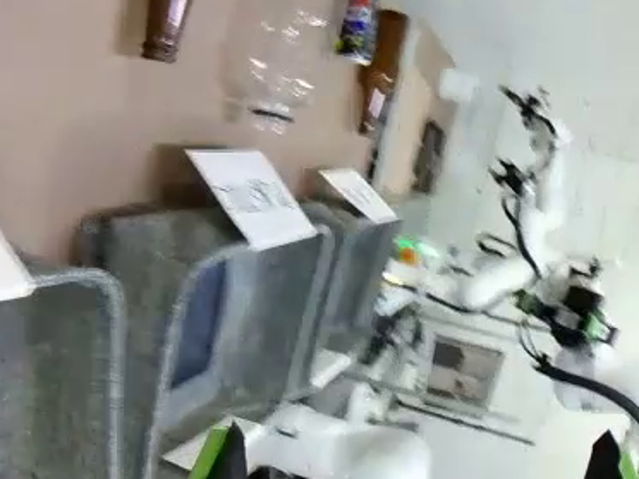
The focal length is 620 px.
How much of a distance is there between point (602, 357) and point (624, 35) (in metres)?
2.93

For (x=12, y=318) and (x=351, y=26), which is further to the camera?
(x=351, y=26)

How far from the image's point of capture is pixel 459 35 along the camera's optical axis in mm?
3460

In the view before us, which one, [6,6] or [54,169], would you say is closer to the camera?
[6,6]

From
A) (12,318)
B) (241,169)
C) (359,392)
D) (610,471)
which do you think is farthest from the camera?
(359,392)

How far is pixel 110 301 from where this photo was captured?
0.34 metres

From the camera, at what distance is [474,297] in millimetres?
2194

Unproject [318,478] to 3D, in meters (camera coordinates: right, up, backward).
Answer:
(-0.005, -0.384, -0.953)

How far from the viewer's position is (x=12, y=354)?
36.2 centimetres

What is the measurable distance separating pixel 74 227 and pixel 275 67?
318mm

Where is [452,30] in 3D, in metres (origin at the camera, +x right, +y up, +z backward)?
(0.761, 1.247, -3.473)

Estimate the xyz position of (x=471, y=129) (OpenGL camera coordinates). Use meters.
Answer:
(0.863, 0.643, -3.472)

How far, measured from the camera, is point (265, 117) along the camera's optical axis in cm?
67.1

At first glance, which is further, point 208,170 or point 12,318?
point 208,170

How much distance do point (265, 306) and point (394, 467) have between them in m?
0.37

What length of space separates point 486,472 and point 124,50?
3.39 metres

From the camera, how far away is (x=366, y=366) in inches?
91.65

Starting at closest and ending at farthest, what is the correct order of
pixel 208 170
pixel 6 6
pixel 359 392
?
pixel 6 6 → pixel 208 170 → pixel 359 392

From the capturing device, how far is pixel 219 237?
0.46m

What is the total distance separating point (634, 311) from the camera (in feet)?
10.48

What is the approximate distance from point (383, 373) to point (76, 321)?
225.6 centimetres

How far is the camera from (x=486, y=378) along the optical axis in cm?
287.1

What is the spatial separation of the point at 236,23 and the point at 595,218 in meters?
3.15
